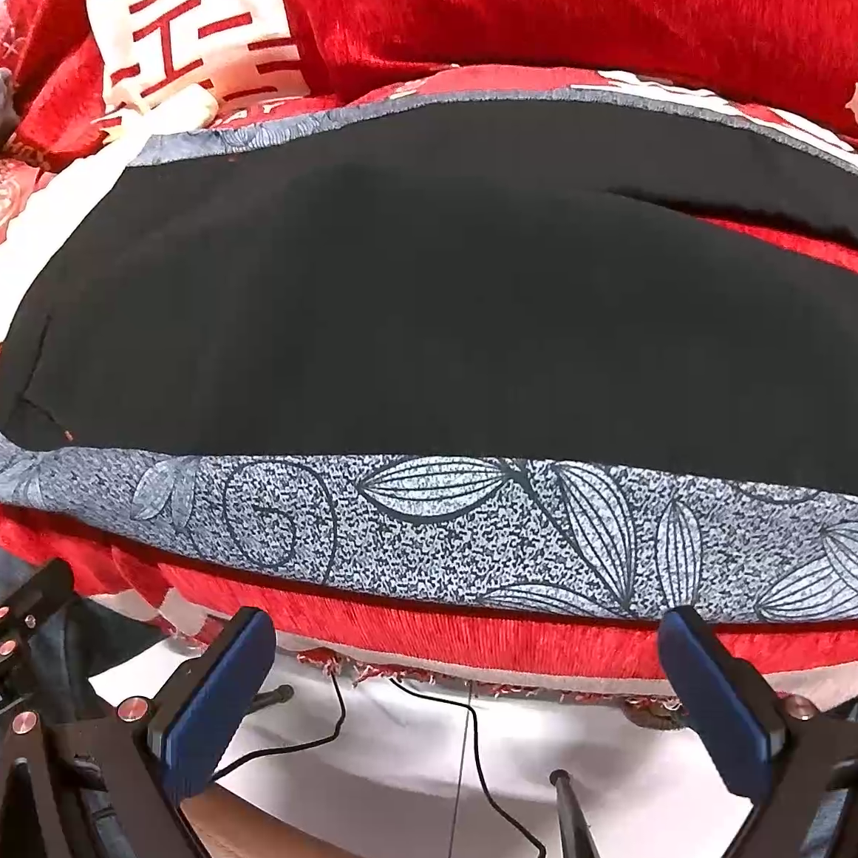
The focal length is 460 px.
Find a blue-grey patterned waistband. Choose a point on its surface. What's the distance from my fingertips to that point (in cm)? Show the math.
Where the fingertips would meet: at (468, 606), depth ≈ 12.9 cm
Blue-grey patterned waistband: at (527, 536), depth ≈ 15.6 cm
Ahead = object depth − fingertip depth = 15.6 − 12.9 = 2.7 cm
Right of the fingertips ≈ 2.1 cm
Down from the fingertips ≈ -1.8 cm
Total distance = √(ahead² + right² + down²) = √(2.7² + 2.1² + (-1.8)²) = 3.9 cm
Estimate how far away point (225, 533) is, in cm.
17.2
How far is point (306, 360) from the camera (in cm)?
17.8
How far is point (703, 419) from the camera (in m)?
0.152
